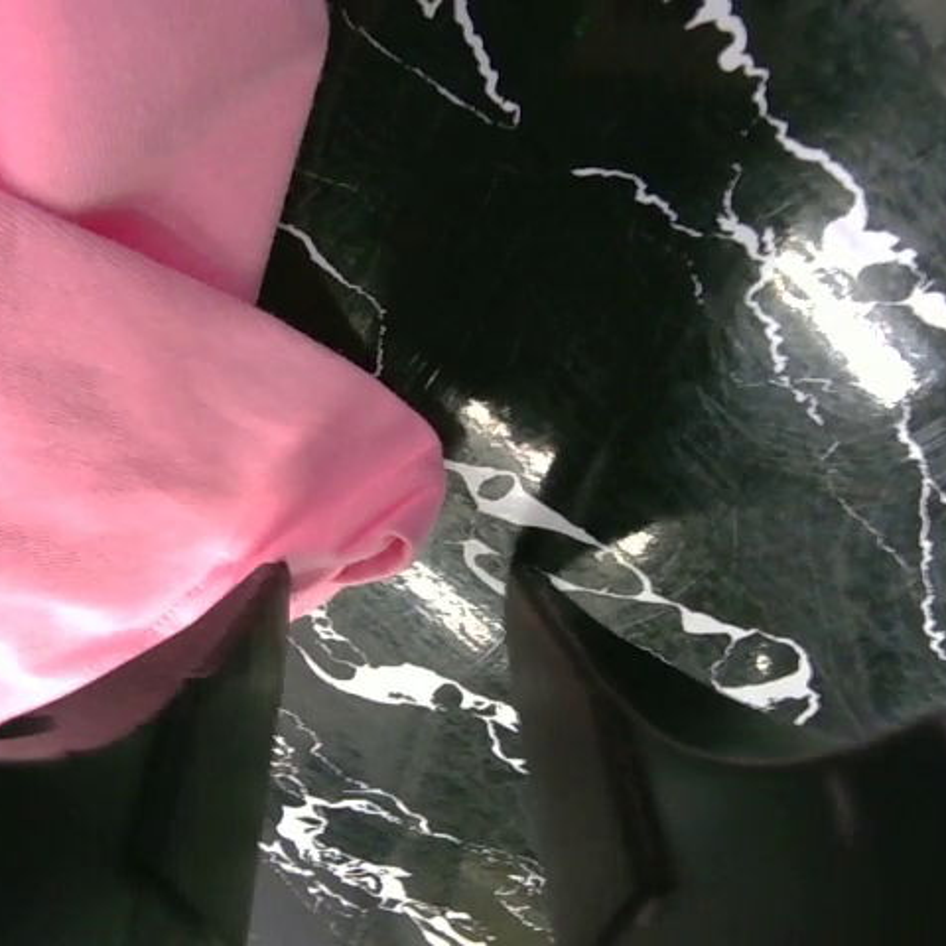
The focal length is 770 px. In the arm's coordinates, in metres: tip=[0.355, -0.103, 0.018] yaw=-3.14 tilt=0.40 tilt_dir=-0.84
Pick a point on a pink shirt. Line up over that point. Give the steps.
Pink shirt: at (121, 454)
Spot straight below the gripper: (397, 576)
Error right in the image ≈ -0.039 m
Error up in the image ≈ 0.035 m
Image right, in the arm's axes = (cos(yaw), sin(yaw)) = (cos(-3.14), sin(-3.14)) = (-1.000, -0.002)
Image up, in the arm's axes = (-sin(yaw), cos(yaw)) = (0.002, -1.000)
Move = error right * image right + error up * image up = -0.039 * (-1.000, -0.002) + 0.035 * (0.002, -1.000) = (0.039, -0.035) m
New position = tip + move = (0.355, -0.103) + (0.039, -0.035) = (0.394, -0.138) m
Distance to move = sqrt(0.039^2 + (-0.035)^2) = 0.052 m
Lined up before moving (within 0.02 m)? 0.052 >= 0.02, so no
